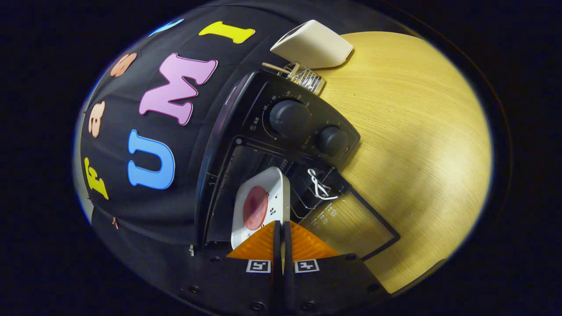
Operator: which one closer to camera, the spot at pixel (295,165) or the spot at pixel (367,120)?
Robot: The spot at pixel (367,120)
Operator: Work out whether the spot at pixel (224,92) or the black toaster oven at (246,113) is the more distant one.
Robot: The spot at pixel (224,92)
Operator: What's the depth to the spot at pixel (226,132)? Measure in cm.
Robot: 11.1 centimetres
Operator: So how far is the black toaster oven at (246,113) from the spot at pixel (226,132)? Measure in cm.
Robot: 2.4 centimetres
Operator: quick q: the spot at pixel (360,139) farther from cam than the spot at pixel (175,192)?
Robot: No
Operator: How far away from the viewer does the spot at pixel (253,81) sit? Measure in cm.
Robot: 9.4 centimetres
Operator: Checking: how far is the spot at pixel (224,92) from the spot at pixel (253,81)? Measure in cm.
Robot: 57.0 centimetres
